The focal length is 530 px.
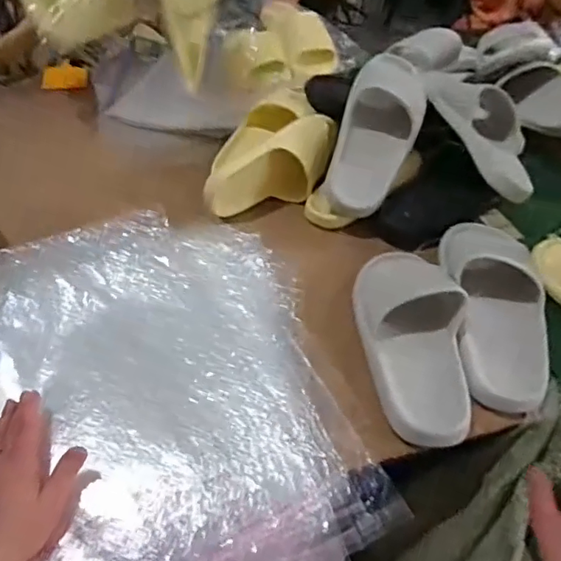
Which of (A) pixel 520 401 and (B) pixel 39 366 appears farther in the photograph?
(A) pixel 520 401

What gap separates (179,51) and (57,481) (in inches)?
29.83

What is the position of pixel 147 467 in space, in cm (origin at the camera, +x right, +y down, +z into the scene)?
(-12.6, 17.8, 48.0)

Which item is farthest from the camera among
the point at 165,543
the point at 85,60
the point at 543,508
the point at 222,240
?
the point at 85,60

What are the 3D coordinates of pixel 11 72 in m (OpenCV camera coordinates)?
(-0.606, -0.465, 1.195)

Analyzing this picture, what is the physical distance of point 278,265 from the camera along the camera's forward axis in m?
0.692

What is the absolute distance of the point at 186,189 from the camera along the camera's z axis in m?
0.828

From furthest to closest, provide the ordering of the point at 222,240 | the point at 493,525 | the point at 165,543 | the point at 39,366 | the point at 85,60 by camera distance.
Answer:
the point at 85,60, the point at 222,240, the point at 493,525, the point at 39,366, the point at 165,543

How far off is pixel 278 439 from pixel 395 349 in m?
0.190

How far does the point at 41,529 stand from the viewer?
0.430m

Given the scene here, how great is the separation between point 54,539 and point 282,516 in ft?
0.685

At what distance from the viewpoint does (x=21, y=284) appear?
0.618m

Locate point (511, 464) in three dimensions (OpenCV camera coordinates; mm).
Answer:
(264, 215, 633)

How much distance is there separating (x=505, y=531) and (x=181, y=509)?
37.9cm

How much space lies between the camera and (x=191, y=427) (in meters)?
0.517

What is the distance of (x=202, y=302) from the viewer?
0.642 m

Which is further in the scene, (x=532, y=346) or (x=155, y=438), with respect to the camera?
(x=532, y=346)

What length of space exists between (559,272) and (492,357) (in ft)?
0.611

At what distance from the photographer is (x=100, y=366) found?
0.564m

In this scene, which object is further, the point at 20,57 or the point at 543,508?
the point at 20,57

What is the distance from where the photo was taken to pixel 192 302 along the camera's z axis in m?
0.641

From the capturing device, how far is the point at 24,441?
0.471 m

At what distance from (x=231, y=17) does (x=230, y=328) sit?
0.891 m
